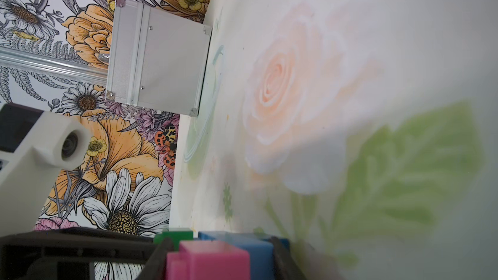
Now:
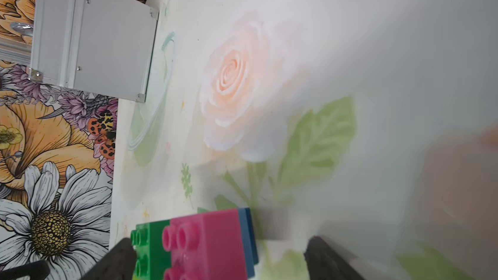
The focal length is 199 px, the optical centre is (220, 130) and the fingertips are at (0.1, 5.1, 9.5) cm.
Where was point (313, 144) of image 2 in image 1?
[390, 180]
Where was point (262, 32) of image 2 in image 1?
[312, 26]
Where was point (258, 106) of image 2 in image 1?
[306, 119]
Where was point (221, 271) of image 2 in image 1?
out of view
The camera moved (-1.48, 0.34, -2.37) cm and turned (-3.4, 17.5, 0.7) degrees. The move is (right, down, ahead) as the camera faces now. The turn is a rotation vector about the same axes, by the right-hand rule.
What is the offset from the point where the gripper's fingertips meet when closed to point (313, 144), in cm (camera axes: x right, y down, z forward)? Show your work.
In image 1: (390, 180)
Lens distortion: small, but non-square pixels can throw off triangulation
Depth by eye ≈ 10.6 cm
Right of the camera = (x - centre x) · depth / focal length = (313 - 220) · 10.6 / 199 = 5.0 cm
Down from the camera = (y - centre y) · depth / focal length = (144 - 130) · 10.6 / 199 = 0.7 cm
Offset = (right, down, depth) - fingertips = (5.0, 0.7, 10.6) - (0.1, 5.1, 9.5) = (4.9, -4.4, 1.1) cm
Between the fingers? no
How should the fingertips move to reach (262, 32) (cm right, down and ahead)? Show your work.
In image 1: (312, 26)
Lens distortion: small
Without the rotation = (312, 26) rotated by (3.4, -17.5, -0.7) degrees = (246, 20)
Shift in x = 246 - 262 = -16 px
Pixels from centre = 246 - 220 = 26 px
Depth = (focal length · move right - pixels from centre · move ahead) / shift = (199 · (-1.48) - 26 · (-2.37)) / (-16) = (-294.52 - (-61.62)) / (-16) = -232.9 / (-16) = 14.6 cm
Right of the camera ≈ 3.1 cm
Down from the camera ≈ -6.7 cm
Offset = (right, down, depth) - fingertips = (3.1, -6.7, 14.6) - (0.1, 5.1, 9.5) = (3.0, -11.8, 5.1) cm
Between the fingers? no
